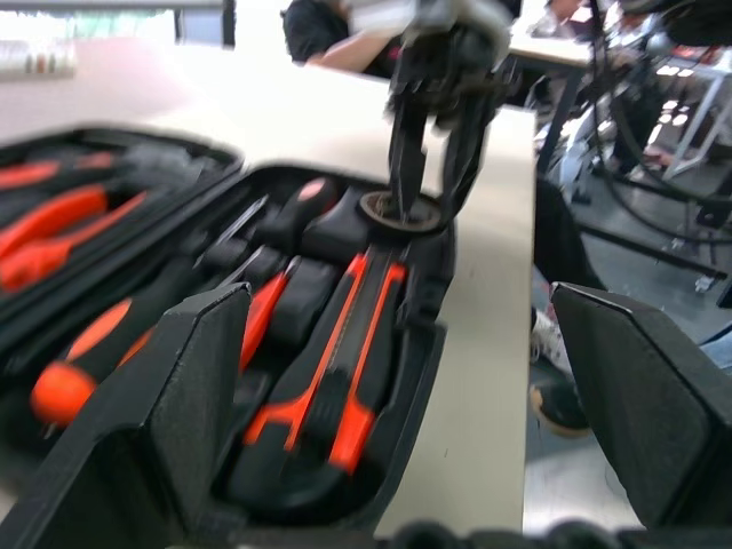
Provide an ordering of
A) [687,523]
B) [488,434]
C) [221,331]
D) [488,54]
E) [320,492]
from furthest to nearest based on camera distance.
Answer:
[488,54] > [488,434] > [320,492] > [221,331] > [687,523]

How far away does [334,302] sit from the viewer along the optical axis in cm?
20.0

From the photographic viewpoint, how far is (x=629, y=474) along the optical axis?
74 millimetres

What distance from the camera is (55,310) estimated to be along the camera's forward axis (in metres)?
0.167

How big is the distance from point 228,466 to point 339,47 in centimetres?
114.0

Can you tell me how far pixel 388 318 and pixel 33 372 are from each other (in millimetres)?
132

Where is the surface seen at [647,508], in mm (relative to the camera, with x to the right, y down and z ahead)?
(44, 36, 69)

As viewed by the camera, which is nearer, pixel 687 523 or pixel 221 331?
pixel 687 523

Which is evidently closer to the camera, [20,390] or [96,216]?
[20,390]

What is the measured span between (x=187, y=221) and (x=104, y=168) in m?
0.086

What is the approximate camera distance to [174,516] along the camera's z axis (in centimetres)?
6.6

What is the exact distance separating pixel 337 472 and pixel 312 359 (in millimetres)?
47

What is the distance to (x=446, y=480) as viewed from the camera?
16.0cm

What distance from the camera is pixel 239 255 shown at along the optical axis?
222 millimetres

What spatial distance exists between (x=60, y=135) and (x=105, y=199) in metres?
0.100

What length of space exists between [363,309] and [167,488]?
13.9cm

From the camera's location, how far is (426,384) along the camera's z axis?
164 millimetres

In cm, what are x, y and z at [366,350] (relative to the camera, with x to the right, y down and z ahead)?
(0.1, 2.8, 17.8)

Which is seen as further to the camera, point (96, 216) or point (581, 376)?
point (96, 216)

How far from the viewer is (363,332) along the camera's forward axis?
186 mm

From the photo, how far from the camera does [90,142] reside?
12.50 inches

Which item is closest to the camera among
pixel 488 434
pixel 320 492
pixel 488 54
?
pixel 320 492

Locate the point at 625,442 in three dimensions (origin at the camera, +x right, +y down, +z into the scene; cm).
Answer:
(4.4, 2.8, 7.5)
